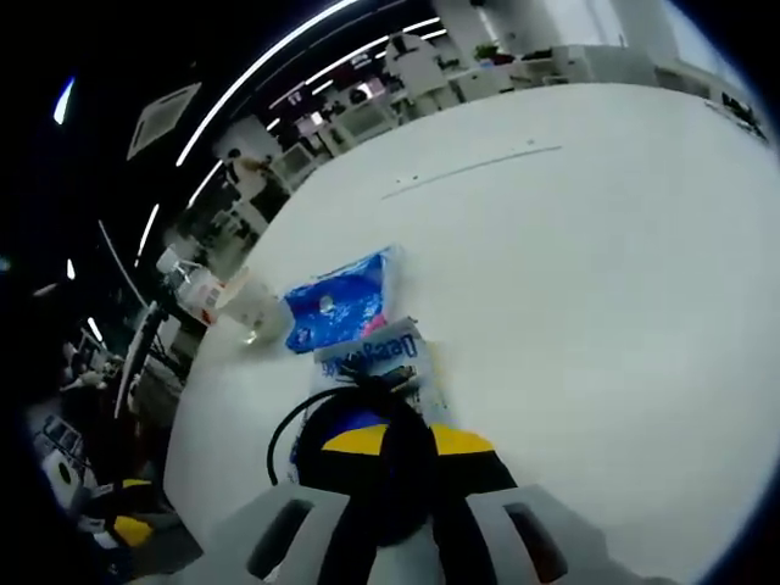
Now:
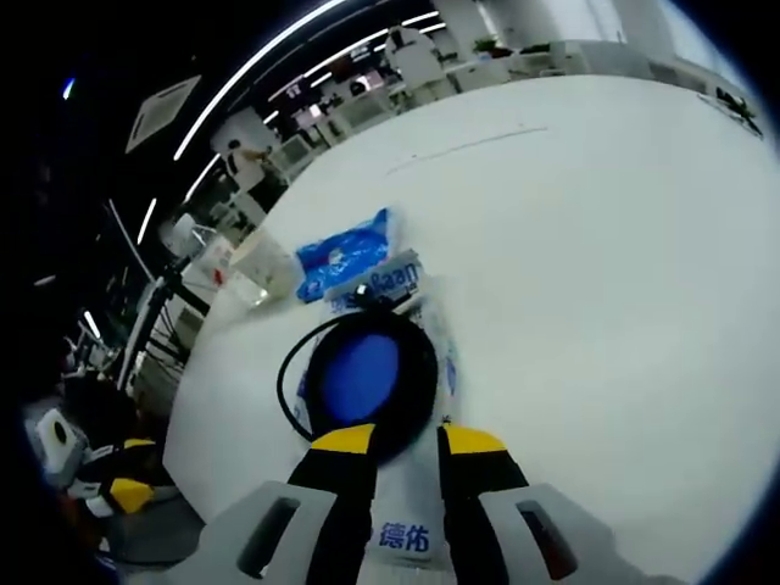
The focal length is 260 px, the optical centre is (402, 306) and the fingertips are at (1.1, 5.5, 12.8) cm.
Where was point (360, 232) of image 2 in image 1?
[352, 277]
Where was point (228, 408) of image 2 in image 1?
[223, 455]
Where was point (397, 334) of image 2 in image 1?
[394, 416]
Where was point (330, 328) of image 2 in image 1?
[321, 402]
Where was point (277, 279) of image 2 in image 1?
[266, 323]
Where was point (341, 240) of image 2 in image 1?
[333, 285]
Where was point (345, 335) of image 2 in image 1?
[336, 411]
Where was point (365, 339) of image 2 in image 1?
[360, 413]
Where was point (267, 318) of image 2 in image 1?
[259, 362]
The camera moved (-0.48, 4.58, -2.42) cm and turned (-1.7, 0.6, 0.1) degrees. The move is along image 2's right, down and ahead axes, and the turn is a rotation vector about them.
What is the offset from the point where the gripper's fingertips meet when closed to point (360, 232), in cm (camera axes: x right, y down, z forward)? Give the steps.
Match in image 1: (352, 277)
Lens distortion: too large to triangulate
Estimated depth ≈ 27.4 cm
Right of the camera ≈ -4.6 cm
Down from the camera ≈ -8.1 cm
Offset = (right, down, depth) - fingertips = (-4.6, -8.1, 27.4) - (1.1, 5.5, 12.8) = (-5.7, -13.6, 14.6) cm
Between the fingers? no
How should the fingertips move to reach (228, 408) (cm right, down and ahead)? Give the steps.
Match in image 1: (223, 455)
Lens distortion: too large to triangulate
Estimated depth ≈ 24.5 cm
Right of the camera ≈ -21.0 cm
Down from the camera ≈ 12.4 cm
Offset = (right, down, depth) - fingertips = (-21.0, 12.4, 24.5) - (1.1, 5.5, 12.8) = (-22.1, 6.9, 11.7) cm
Between the fingers? no
